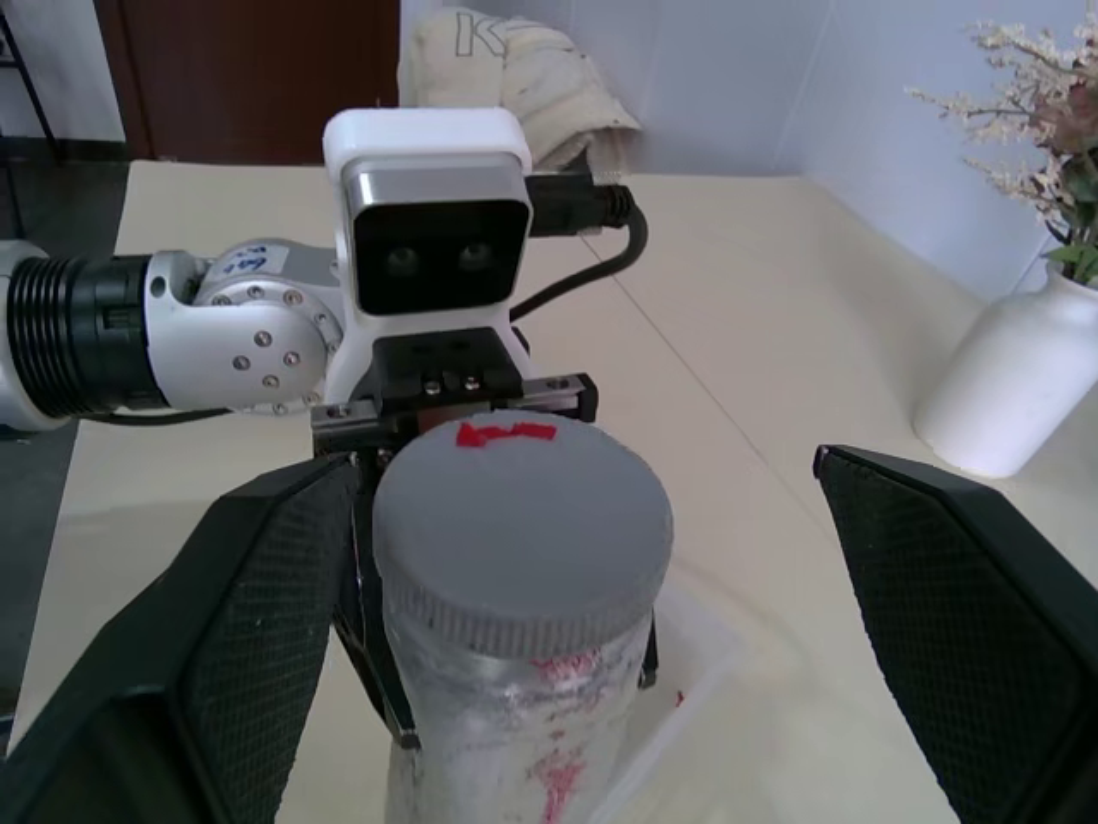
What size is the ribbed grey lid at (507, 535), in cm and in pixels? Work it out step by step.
True span ≈ 4.6 cm
Endpoints: (374, 535), (671, 535)
Span in pixels = 671 - 374 = 297 px
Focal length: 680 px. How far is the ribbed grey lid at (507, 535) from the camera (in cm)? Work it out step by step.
Distance from the camera = focal length · true span / span in pixels = 680 · 4.6 / 297 = 10.5 cm
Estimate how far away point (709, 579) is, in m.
0.365
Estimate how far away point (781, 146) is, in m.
0.988
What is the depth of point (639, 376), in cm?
50.2
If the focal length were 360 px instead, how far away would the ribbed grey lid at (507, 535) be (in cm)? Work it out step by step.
Distance from the camera = focal length · true span / span in pixels = 360 · 4.6 / 297 = 5.6 cm
